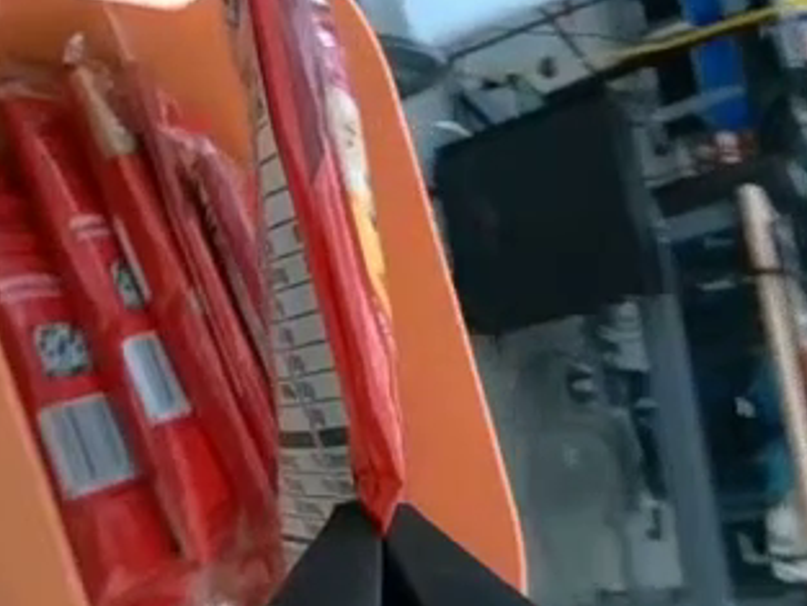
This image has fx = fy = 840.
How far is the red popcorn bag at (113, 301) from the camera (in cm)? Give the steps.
Physical span ~ 16.3 cm
Opposite edges: (21, 79), (219, 555)
Span in pixels = sqrt((219 - 21)**2 + (555 - 79)**2) = 516 px
Depth = focal length * physical span / span in pixels = 840 * 16.3 / 516 = 26.5 cm
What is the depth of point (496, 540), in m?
0.325
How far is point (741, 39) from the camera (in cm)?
249.3
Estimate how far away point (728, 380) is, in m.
2.353
